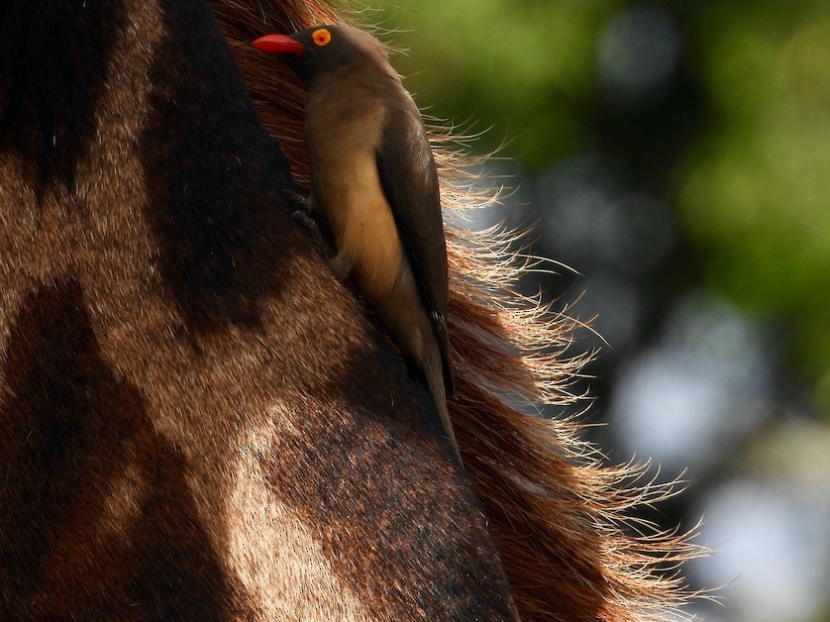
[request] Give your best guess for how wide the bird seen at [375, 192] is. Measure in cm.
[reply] 5.4 centimetres
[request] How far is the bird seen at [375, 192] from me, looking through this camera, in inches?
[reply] 34.3 inches
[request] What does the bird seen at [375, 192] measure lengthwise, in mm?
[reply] 180 millimetres
